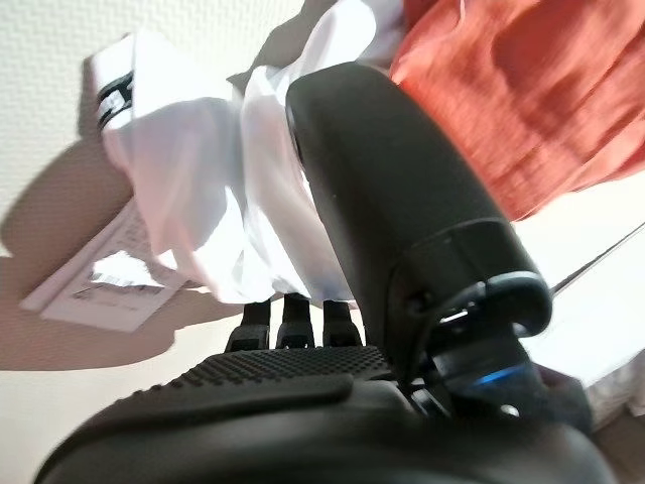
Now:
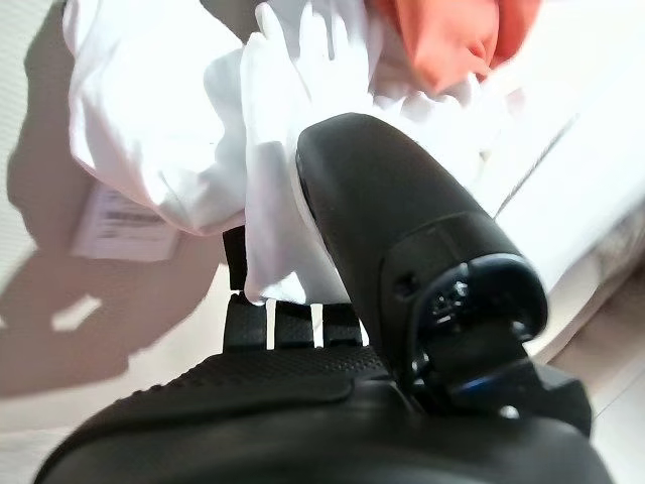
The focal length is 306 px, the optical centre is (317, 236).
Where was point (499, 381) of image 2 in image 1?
on the gripper
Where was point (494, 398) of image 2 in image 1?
on the gripper
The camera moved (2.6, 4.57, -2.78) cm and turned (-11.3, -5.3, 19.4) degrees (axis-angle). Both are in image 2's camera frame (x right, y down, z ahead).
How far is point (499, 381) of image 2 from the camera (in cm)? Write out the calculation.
Same point in image 1: it moves with the camera, so can't triangulate
Estimated depth: about 4.7 cm
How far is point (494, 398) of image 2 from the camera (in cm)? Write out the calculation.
Same point in image 1: it moves with the camera, so can't triangulate
Estimated depth: about 4.7 cm
